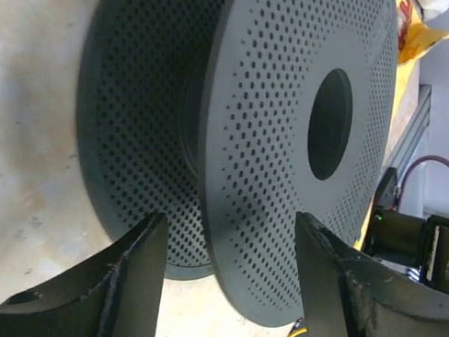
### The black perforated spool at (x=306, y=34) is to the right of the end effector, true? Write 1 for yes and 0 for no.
1

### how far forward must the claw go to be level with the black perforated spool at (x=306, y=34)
approx. 6.0 centimetres

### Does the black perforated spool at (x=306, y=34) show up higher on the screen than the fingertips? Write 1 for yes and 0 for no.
1

